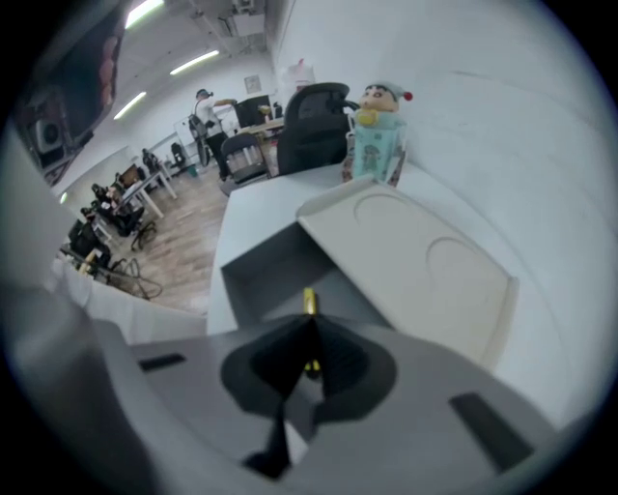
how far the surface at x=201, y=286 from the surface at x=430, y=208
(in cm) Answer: 149.9
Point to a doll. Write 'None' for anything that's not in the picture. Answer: x=379, y=130
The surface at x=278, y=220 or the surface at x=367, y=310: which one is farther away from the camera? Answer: surface at x=278, y=220
